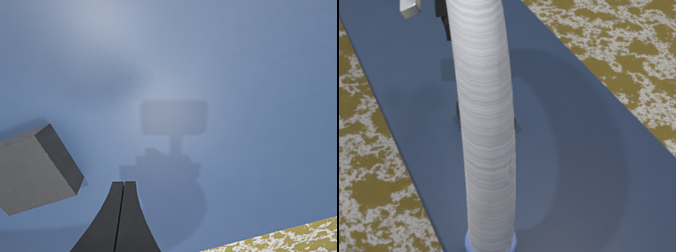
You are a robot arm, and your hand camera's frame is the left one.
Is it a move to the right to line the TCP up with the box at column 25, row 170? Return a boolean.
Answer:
False
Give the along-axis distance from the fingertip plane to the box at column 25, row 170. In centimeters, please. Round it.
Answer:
Something like 9 cm.
